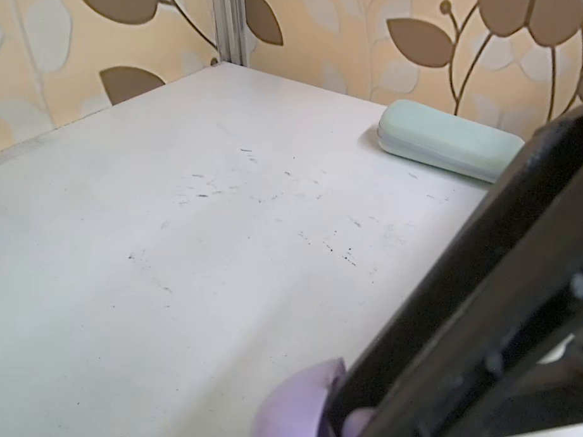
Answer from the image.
Operator: Is it the surface at column 566, row 196 or the surface at column 329, row 113 that's closer to the camera?
Robot: The surface at column 566, row 196.
Operator: please estimate depth for the surface at column 30, row 61
Round it.
Robot: 57 cm.
Operator: Where along the depth axis is the surface at column 0, row 78, counting from the camera? Round it.
Robot: 55 cm.
Operator: camera to the surface at column 25, row 59 distance pls
Round it.
Robot: 56 cm.
Operator: What's the camera depth reading for the surface at column 557, row 22? Round it.
Robot: 53 cm.
Operator: Camera-to-surface at column 223, row 135 range? Round it.
Robot: 56 cm.
Operator: If you stretched a string from the surface at column 30, row 61 straight to the surface at column 557, row 22, how long would it be? Round it.
Robot: 64 cm.
